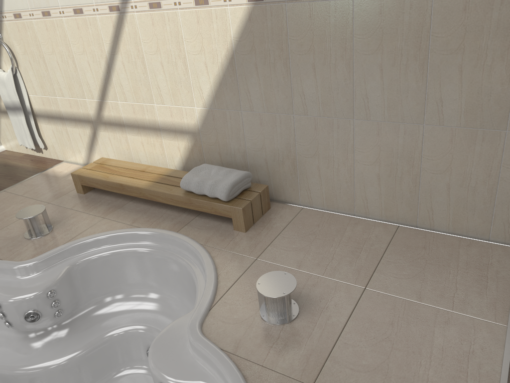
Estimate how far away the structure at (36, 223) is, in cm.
239.4
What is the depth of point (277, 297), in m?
1.580
